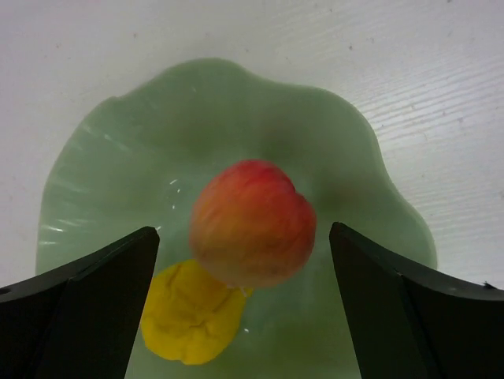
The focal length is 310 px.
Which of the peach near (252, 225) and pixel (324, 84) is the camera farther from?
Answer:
Pixel (324, 84)
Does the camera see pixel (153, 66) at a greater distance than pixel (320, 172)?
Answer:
Yes
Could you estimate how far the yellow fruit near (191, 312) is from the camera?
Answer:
191 mm
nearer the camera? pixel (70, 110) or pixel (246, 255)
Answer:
Pixel (246, 255)
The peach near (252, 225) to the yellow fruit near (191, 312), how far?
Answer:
86 mm
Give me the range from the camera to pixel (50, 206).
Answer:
185 mm
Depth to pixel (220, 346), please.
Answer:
198 mm
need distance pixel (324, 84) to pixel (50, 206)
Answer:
189 mm
